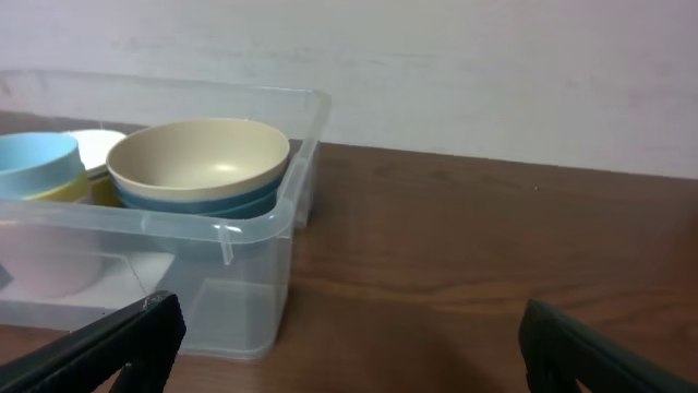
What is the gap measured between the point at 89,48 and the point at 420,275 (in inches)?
25.50

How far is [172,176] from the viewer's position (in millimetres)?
391

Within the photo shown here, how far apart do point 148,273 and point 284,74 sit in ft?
1.413

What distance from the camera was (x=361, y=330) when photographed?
11.54 inches

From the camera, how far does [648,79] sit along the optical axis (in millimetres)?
513

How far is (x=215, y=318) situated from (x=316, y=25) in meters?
0.446

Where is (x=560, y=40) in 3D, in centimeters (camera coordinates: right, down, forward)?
(30.7, -22.0, 50.2)

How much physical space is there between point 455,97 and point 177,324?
545 mm

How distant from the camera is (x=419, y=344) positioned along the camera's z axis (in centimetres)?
28.4

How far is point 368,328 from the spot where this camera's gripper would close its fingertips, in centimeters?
21.5

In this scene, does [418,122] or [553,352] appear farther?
[418,122]

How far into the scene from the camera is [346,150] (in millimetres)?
600

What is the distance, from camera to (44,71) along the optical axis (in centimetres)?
42.0

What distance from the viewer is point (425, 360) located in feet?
0.892

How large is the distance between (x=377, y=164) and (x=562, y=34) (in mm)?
319

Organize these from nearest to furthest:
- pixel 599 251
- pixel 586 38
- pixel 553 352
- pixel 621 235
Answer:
pixel 553 352 < pixel 599 251 < pixel 621 235 < pixel 586 38

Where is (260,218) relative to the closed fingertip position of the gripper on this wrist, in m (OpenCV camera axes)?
(-0.045, -0.022, 0.090)

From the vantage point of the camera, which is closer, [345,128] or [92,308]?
[92,308]

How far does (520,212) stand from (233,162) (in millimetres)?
370

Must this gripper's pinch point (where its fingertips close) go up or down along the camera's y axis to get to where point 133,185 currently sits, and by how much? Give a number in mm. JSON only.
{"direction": "up", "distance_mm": 43}

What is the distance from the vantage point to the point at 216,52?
56.6cm

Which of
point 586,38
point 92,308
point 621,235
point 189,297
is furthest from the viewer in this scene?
point 586,38

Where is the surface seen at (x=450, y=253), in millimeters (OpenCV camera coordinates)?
(114, 64, 383)

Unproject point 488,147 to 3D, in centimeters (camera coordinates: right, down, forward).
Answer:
(23.9, -7.9, 59.3)

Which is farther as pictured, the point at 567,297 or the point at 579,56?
the point at 579,56

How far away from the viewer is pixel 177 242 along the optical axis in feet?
0.628

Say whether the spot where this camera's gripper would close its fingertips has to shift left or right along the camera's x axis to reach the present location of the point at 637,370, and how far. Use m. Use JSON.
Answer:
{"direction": "right", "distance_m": 0.049}
